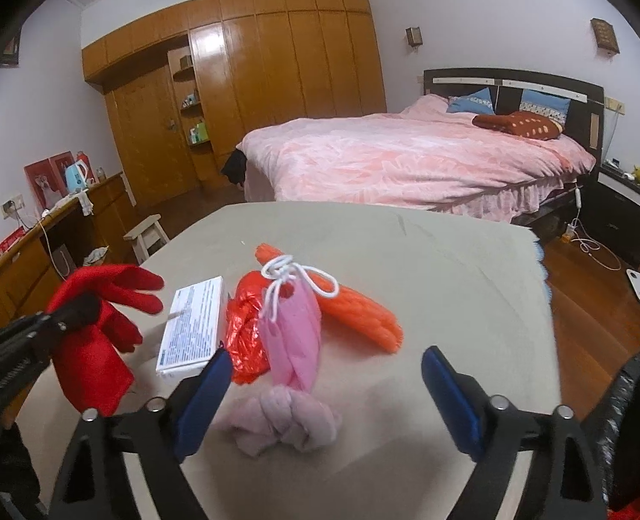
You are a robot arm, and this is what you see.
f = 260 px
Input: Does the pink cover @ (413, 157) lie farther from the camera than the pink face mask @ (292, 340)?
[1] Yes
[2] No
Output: [1] Yes
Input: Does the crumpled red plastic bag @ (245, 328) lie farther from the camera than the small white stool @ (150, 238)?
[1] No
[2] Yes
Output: [1] No
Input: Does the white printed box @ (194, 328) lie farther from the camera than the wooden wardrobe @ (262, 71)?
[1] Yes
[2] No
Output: [2] No
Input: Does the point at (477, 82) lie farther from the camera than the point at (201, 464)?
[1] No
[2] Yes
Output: [2] Yes
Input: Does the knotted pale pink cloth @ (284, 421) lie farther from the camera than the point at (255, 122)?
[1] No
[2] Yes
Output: [1] No
